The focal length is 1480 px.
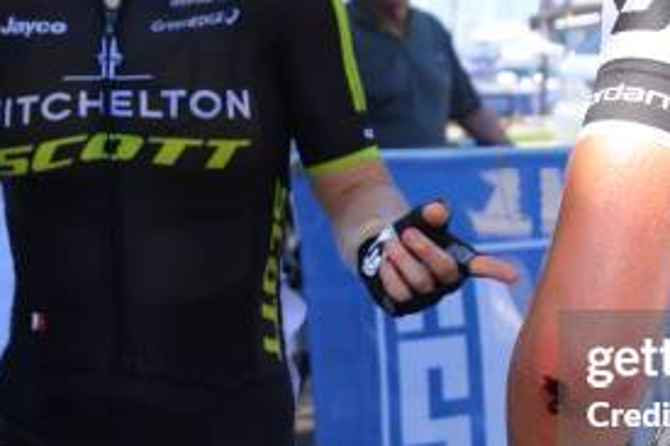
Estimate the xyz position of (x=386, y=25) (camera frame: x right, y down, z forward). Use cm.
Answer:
(24, -92, 691)

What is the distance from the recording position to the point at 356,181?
8.84 ft

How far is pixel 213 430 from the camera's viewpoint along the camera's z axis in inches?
102

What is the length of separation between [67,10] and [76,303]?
0.52 metres

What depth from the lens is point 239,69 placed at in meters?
2.63

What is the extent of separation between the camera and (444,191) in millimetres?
4768

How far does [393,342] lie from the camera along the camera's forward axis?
4.59m

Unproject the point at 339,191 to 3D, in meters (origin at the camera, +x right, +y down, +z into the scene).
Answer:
(0.01, -0.06, 2.71)

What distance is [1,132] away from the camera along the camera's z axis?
265cm

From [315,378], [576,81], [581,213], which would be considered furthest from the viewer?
[576,81]

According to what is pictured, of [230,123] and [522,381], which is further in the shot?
[230,123]

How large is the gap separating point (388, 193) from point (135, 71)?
497 millimetres

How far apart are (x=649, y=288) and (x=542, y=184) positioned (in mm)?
3487

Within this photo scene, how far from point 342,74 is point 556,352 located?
4.03 ft

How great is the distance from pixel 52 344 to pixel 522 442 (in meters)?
1.23

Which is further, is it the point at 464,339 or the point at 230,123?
the point at 464,339

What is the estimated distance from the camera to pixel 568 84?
17.8 meters

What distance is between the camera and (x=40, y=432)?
2.59 m

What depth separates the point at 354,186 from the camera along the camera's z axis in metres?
2.70

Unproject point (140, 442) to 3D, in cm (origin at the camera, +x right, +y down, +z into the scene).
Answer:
(-33, 38, 257)

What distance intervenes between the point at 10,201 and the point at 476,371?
2342 millimetres

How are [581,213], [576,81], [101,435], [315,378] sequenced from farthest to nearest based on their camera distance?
[576,81]
[315,378]
[101,435]
[581,213]
